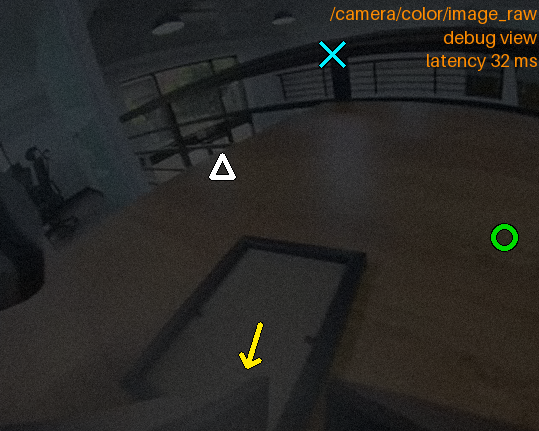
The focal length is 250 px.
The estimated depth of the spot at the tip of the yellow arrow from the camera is 0.126 meters.
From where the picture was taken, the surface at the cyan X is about 0.877 meters away.
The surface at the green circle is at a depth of 0.165 meters.
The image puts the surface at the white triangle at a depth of 0.479 meters.
